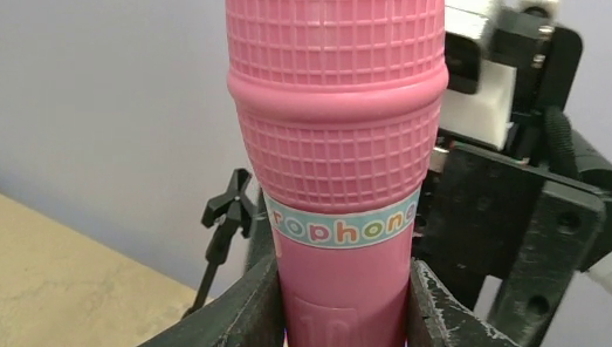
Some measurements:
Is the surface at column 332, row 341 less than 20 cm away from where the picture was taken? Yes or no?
yes
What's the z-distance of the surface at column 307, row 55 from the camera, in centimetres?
8.8 cm
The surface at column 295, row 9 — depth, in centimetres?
8.6 cm
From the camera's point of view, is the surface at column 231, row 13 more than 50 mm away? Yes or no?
yes
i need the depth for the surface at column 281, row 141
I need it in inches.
3.8 in
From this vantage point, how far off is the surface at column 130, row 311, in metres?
0.719 m
